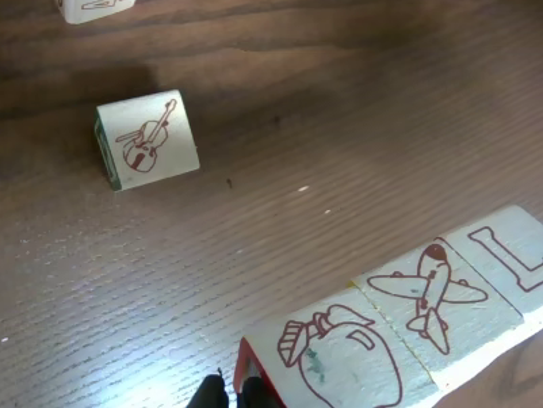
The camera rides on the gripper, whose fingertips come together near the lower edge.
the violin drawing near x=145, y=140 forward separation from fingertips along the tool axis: 8.6 centimetres
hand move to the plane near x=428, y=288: Right: 4.6 centimetres, up: 1.8 centimetres and forward: 1.7 centimetres
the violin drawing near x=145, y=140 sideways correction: Left: 3.1 centimetres
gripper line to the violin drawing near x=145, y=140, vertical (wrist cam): Up: 3.6 centimetres
